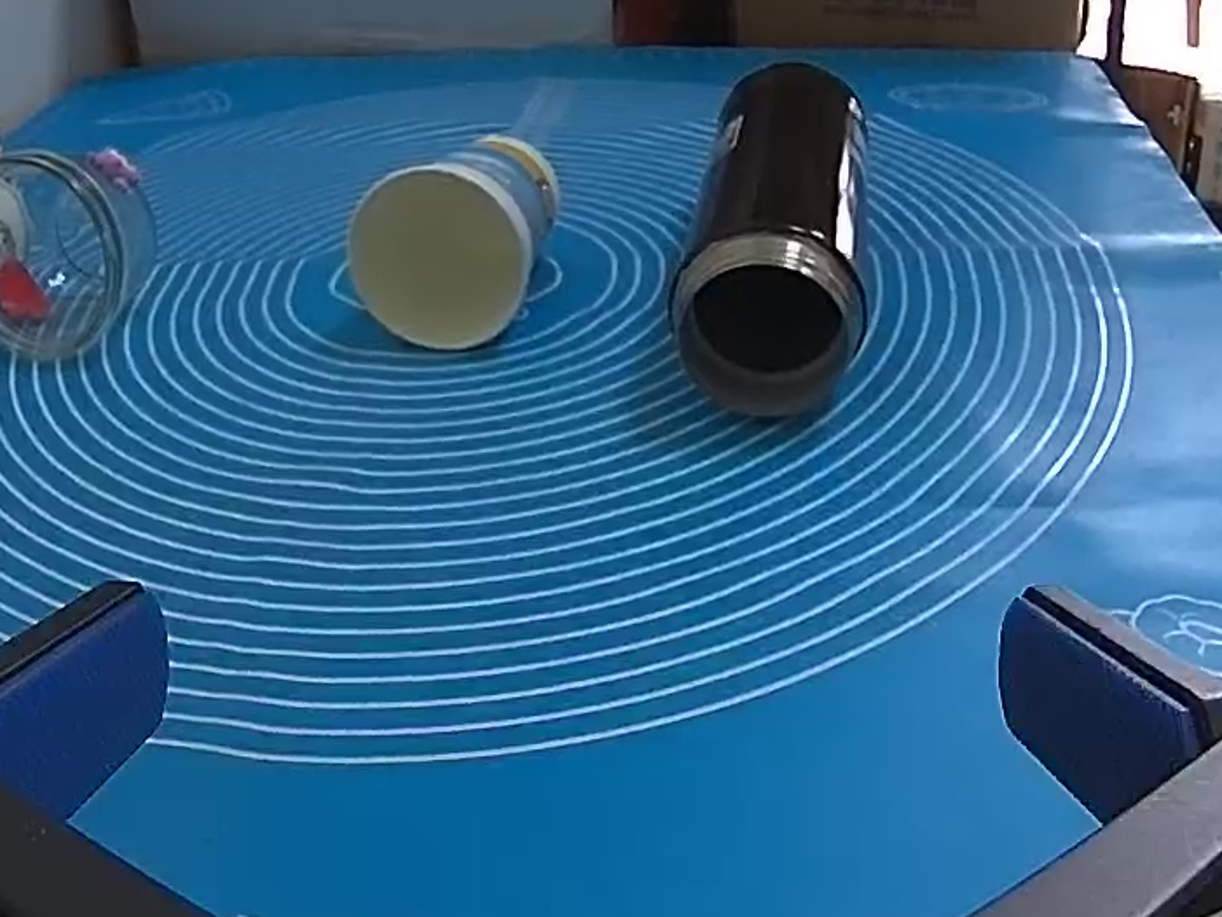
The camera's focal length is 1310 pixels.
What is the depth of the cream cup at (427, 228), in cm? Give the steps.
Actual size ≈ 7.1 cm
Edge pixels: (357, 204), (537, 266)
Size in pixels = √((537 - 357)² + (266 - 204)²) = 190 px
Distance = focal length × actual size / size in pixels = 1310 × 7.1 / 190 = 49.0 cm
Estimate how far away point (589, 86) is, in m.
0.77
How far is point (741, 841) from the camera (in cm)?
27.0
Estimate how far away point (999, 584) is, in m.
0.34
